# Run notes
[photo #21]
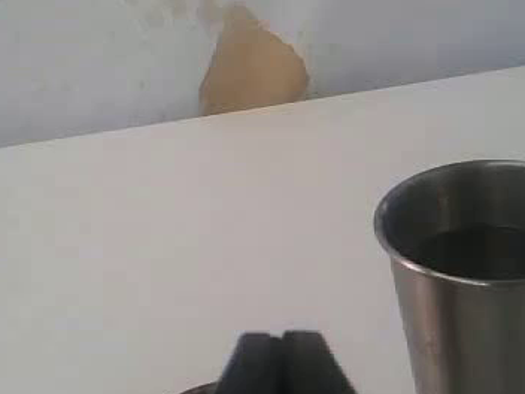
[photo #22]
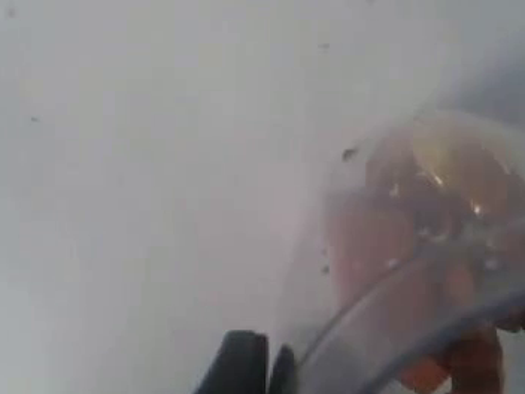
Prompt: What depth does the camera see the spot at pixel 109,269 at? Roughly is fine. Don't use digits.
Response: Twenty-two centimetres

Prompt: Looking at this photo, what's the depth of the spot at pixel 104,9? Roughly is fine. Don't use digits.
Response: Twenty-one centimetres

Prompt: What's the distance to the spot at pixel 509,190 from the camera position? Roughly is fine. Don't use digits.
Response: Twenty-four centimetres

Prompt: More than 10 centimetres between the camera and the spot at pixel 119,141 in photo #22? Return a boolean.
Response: True

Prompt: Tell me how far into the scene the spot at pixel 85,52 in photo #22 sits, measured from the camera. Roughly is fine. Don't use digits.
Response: Twenty-one centimetres

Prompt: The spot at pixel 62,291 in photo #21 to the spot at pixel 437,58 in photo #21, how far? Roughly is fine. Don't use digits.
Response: Forty-six centimetres

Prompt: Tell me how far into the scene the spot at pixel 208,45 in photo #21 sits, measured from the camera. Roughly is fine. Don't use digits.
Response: Seventy-two centimetres

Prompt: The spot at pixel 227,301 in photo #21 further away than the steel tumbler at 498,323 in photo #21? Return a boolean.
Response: True

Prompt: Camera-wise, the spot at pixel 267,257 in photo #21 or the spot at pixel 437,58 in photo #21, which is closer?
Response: The spot at pixel 267,257 in photo #21

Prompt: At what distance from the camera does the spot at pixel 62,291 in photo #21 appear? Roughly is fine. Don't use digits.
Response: Forty-seven centimetres

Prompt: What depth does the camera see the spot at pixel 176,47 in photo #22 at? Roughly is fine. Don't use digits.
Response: Twenty-two centimetres

